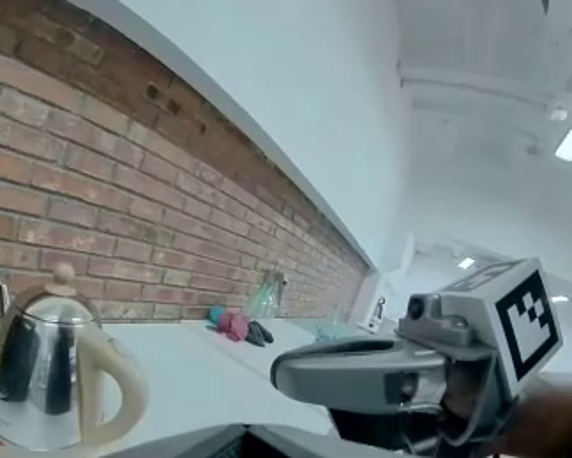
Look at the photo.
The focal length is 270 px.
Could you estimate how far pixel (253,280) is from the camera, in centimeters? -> about 120.4 centimeters
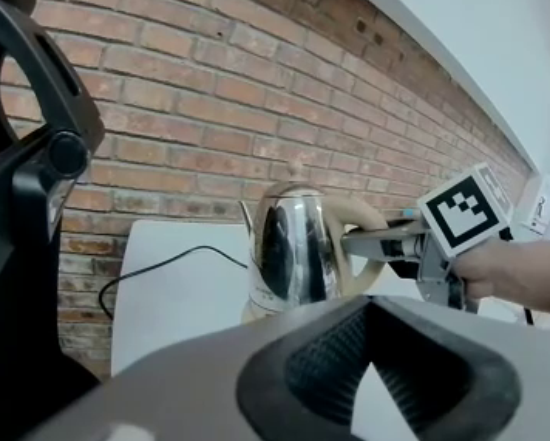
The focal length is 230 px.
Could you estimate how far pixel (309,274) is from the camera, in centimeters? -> about 28.4 centimeters
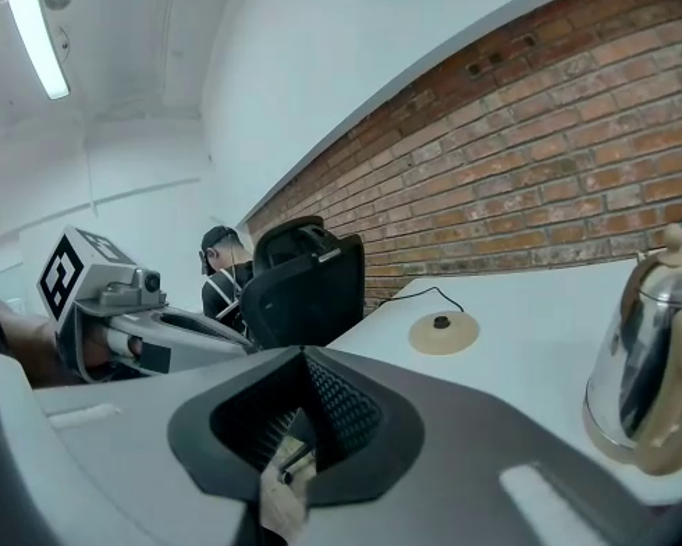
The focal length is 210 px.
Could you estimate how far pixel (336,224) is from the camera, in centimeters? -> about 114.3 centimeters
